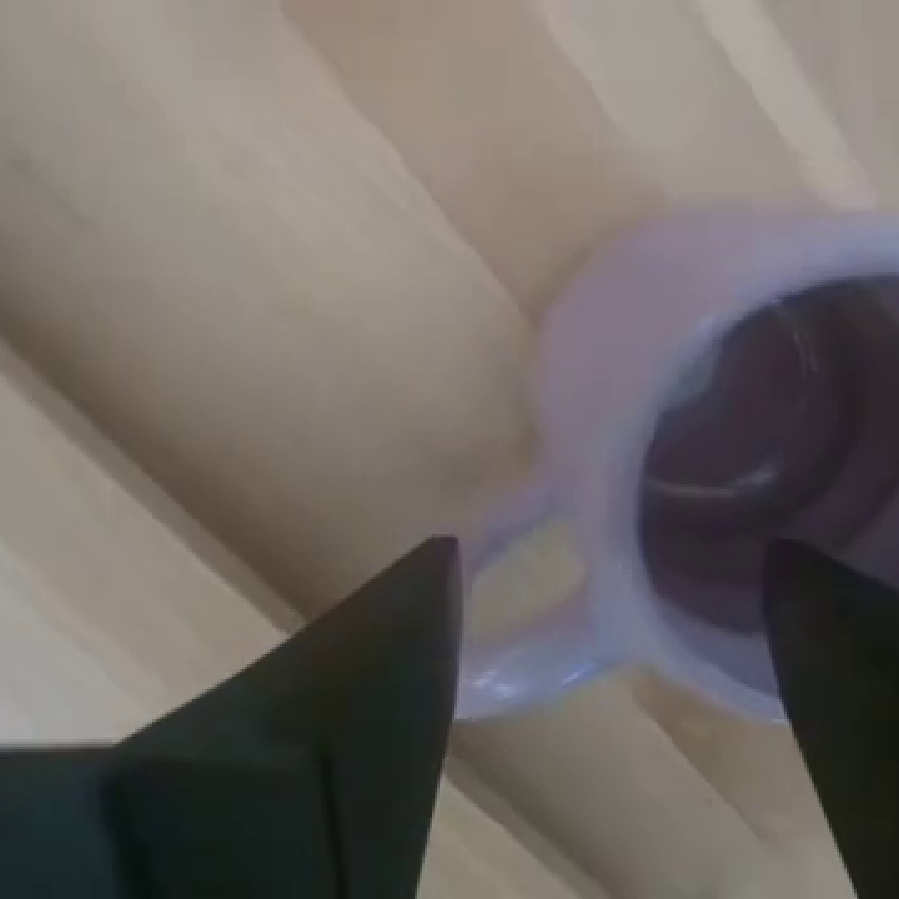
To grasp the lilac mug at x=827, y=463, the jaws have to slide right.
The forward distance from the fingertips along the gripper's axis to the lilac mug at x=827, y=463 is 83 mm.
